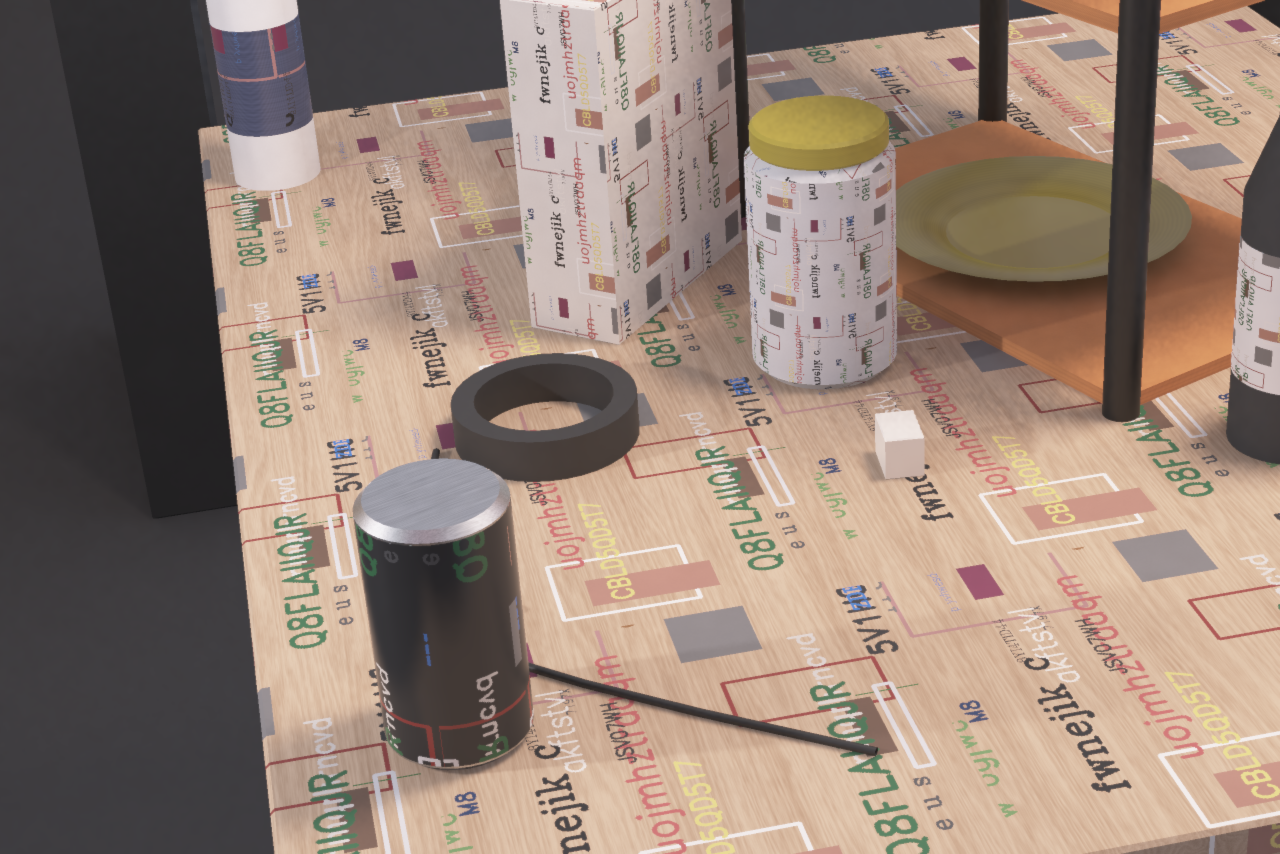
1. Can you tell how far the can at x=445, y=612 is from the camera, in cm? Reply in plain English.
Around 92.1 centimetres.
2. Can you tell how far the jar at x=821, y=241 is from the camera, in cm? Reply in plain English.
Around 119.5 centimetres.
3. Can you tell how far the spot at pixel x=1271, y=200 is from the camera, in cm? Reply in plain English.
Around 108.4 centimetres.
4. Can you tell how far the spot at pixel x=981, y=11 is from the camera, in cm? Reply in plain English.
Around 152.0 centimetres.
5. Can you tell how far the block at x=899, y=444 is from the camera, in cm? Reply in plain English.
Around 114.5 centimetres.
6. Can you tell how far the plate at x=1025, y=218 is from the camera, in cm? Reply in plain English.
Around 139.8 centimetres.
7. Ranking the spot at pixel x=1206, y=482 and the spot at pixel x=77, y=334 by distance from the camera, which comes out farther? Reply in plain English.
I'd go with the spot at pixel x=77, y=334.
